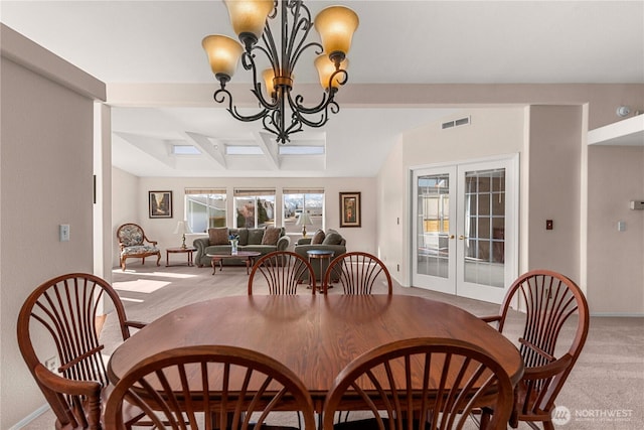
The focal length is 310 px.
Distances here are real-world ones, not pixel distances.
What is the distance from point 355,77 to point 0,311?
330 centimetres

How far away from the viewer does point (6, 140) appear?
172 centimetres

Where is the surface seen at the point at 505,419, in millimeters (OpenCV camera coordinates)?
(438, 487, 729)

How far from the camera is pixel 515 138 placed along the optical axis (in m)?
3.71

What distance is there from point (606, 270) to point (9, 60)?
5.46 meters

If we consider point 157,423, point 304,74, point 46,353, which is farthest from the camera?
point 304,74

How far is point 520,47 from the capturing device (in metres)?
2.65

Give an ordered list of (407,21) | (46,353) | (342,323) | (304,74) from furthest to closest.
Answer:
1. (304,74)
2. (407,21)
3. (46,353)
4. (342,323)

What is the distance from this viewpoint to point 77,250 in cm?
221

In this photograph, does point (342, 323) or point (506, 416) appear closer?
point (506, 416)

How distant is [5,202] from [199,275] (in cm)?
463

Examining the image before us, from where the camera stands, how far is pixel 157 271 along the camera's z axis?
6.48 meters

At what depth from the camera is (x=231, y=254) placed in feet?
21.5

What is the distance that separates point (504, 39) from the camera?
254 cm

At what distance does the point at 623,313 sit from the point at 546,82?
8.94 feet

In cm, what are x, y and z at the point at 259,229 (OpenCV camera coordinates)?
(-164, 37, 797)

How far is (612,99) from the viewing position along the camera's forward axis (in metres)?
3.43

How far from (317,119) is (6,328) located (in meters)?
4.18

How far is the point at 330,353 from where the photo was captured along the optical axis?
1.10 m

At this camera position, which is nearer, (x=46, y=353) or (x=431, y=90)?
(x=46, y=353)

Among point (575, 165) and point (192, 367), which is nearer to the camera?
point (192, 367)

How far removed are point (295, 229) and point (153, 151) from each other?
152 inches

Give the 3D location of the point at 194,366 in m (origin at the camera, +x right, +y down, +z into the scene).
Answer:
(-0.42, 0.50, 1.02)
